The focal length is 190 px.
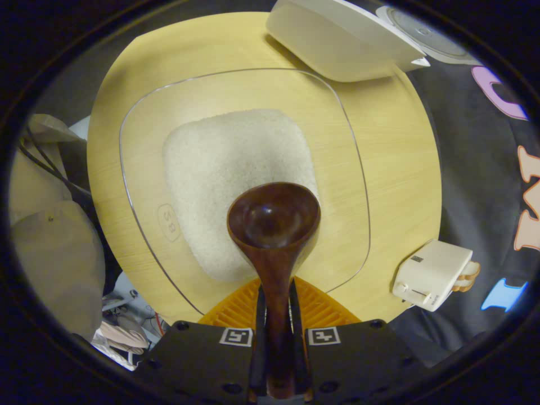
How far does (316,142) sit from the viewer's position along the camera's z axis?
0.239 m

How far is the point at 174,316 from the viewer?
0.227m

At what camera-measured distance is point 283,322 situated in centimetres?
8.5

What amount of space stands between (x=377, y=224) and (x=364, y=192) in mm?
78

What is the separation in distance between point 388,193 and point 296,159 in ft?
0.698

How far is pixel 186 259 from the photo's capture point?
22.4 cm

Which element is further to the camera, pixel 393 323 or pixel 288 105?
pixel 393 323

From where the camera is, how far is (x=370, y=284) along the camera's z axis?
31.8 cm

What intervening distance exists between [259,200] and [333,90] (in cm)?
24.9

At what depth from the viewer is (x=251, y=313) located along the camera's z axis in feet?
0.284

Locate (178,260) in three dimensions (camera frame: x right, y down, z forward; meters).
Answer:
(-0.132, 0.091, 0.221)

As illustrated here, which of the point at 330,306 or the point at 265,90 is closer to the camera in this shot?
the point at 330,306

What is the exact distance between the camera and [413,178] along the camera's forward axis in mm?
306

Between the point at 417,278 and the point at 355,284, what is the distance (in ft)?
0.507

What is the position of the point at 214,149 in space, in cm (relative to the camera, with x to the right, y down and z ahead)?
(-6.1, -6.6, 18.5)

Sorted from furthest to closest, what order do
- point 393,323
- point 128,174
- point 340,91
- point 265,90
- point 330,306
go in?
1. point 393,323
2. point 340,91
3. point 265,90
4. point 128,174
5. point 330,306

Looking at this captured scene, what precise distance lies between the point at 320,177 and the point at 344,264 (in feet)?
0.600

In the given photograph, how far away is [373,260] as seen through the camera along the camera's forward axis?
12.02 inches

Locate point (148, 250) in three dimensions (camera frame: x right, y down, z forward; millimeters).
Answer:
(-176, 75, 207)

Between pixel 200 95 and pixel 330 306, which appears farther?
pixel 200 95

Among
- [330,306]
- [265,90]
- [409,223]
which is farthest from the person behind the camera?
[409,223]

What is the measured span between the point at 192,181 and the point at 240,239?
0.092 meters

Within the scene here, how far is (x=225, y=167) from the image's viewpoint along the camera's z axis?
187 millimetres
